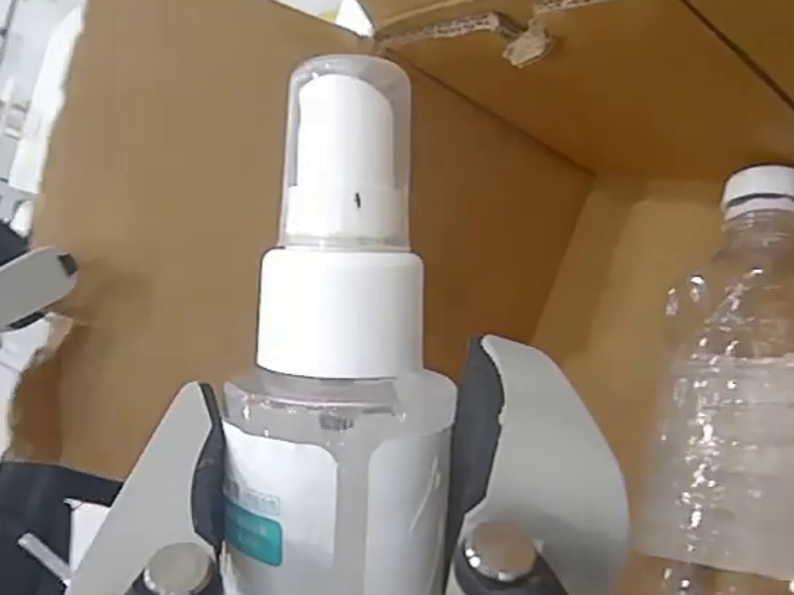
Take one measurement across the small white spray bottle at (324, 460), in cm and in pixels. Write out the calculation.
Actual span ≈ 3.4 cm
Edges: (227, 460), (446, 460)
Apparent span = 446 - 227 = 219 px
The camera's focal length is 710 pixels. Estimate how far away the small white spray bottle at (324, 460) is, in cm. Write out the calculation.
Depth = focal length * actual span / apparent span = 710 * 3.4 / 219 = 11.0 cm
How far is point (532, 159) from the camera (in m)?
0.356
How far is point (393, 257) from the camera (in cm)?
11.1
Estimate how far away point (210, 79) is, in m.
0.292
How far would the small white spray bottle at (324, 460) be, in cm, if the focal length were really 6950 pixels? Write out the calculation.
Depth = focal length * actual span / apparent span = 6950 * 3.4 / 219 = 107.9 cm
